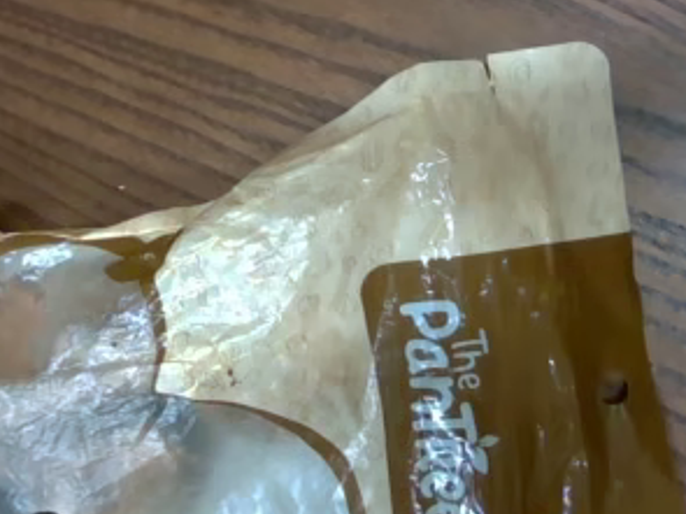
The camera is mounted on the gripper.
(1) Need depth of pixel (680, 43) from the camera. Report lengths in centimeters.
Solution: 16.9 cm
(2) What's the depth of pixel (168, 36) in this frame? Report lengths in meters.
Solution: 0.203 m
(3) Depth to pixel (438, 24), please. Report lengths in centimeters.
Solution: 18.4 cm
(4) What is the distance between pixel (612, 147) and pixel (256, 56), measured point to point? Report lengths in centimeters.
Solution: 9.1 cm
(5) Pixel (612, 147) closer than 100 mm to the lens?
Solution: No
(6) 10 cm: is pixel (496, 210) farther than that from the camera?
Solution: Yes
